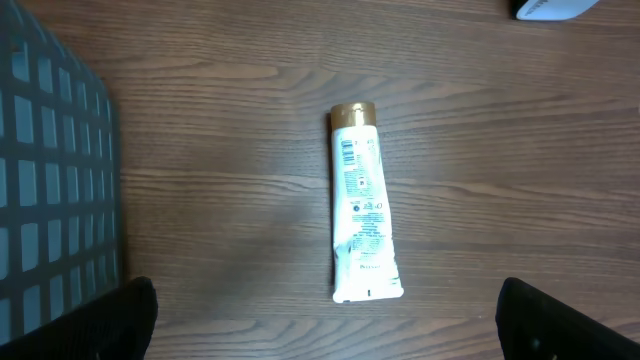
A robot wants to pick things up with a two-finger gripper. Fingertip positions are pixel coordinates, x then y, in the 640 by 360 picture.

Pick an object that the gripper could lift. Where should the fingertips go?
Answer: [[323, 206], [389, 198]]

